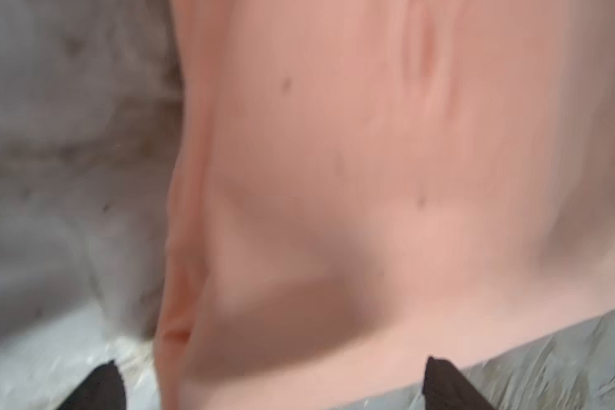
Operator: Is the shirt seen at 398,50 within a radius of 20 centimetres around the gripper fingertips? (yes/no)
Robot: yes
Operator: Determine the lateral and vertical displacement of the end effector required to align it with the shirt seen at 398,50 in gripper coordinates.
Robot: 3.0 centimetres right and 6.3 centimetres up
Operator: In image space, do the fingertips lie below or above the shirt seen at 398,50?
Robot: below
